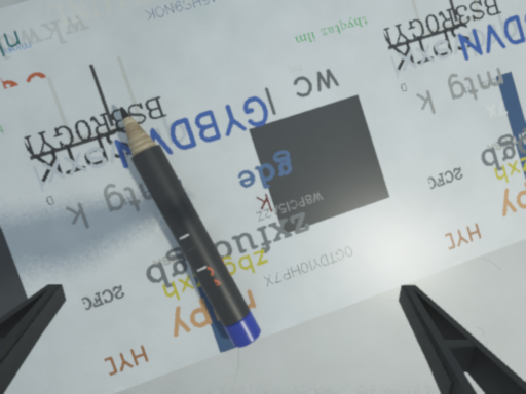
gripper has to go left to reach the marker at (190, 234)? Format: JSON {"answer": true}
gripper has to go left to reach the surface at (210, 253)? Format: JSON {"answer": true}
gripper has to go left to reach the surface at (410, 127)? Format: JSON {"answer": false}
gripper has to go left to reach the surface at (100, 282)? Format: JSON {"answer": true}
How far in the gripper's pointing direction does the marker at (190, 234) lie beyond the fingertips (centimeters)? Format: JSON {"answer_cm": 8.1}
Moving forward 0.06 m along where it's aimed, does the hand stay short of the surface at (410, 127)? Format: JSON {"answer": true}
